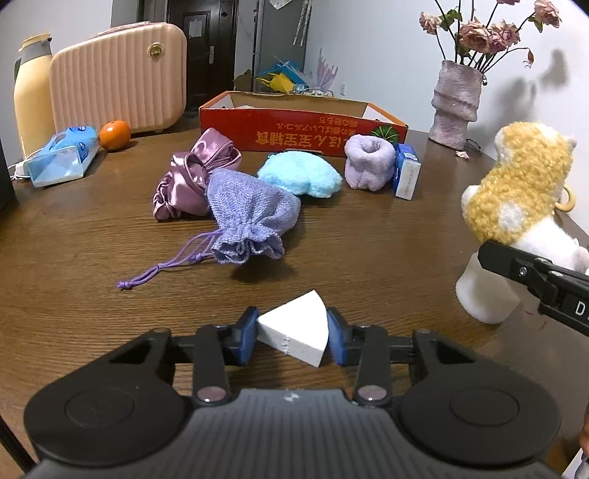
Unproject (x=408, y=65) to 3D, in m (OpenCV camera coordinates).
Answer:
(0.545, -0.856, 1.015)

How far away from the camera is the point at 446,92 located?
54.5 cm

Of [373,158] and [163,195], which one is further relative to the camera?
[373,158]

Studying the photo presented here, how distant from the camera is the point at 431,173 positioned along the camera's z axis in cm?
42.6

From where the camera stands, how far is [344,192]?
32.0 cm

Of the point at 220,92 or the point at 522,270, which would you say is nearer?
the point at 522,270

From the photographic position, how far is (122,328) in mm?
151

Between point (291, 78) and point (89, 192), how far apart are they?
2.51m

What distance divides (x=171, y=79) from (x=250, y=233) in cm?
44.4

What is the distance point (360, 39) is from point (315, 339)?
189.6 centimetres

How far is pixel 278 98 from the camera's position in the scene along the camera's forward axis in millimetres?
548

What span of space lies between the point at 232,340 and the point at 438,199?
0.35 metres

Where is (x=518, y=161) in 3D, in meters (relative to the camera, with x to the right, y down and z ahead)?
(0.137, -0.051, 0.120)

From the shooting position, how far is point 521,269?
4.52 inches

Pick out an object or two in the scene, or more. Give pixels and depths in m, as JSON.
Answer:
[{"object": "white sponge wedge", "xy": [295, 337], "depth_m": 0.137}, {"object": "bench", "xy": [368, 258], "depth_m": 0.230}]

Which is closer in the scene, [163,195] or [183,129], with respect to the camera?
[163,195]

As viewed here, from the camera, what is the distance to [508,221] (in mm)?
129

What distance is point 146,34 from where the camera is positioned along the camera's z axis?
340 mm
